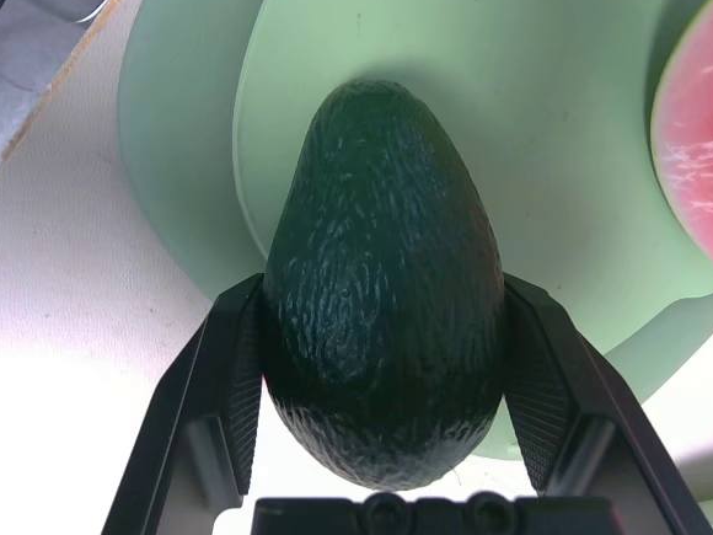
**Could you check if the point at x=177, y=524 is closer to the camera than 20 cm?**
yes

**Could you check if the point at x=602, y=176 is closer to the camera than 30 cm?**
yes

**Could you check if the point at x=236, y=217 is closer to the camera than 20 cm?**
yes

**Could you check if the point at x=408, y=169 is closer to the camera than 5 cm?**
no

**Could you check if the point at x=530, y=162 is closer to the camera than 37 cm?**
yes

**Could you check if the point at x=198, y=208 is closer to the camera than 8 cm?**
no

